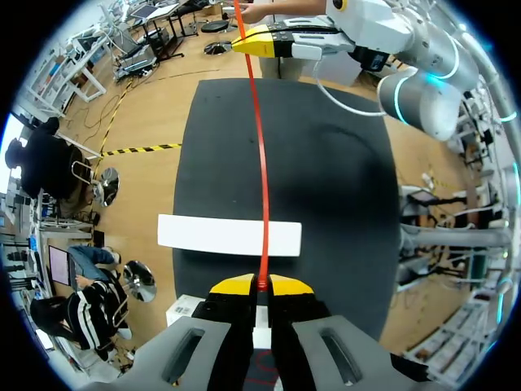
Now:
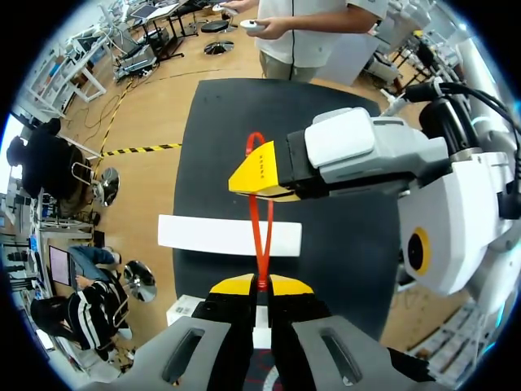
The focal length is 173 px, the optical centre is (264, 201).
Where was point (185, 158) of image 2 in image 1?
[185, 158]
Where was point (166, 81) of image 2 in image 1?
[166, 81]
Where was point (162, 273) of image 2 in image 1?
[162, 273]
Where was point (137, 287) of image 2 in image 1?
[136, 287]
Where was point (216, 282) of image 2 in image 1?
[217, 282]
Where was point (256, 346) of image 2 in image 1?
[256, 346]
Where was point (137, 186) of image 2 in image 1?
[137, 186]
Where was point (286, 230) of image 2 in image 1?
[286, 230]
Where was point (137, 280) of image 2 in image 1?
[137, 280]
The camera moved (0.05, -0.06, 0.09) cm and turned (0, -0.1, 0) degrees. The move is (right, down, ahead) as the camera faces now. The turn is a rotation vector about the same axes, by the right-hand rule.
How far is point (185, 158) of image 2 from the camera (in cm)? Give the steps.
Match in image 1: (185, 158)
Lens distortion: too large to triangulate
Depth ≈ 42.3 cm
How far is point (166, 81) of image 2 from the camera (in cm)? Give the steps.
Match in image 1: (166, 81)
Lens distortion: too large to triangulate
Depth ≈ 130.2 cm
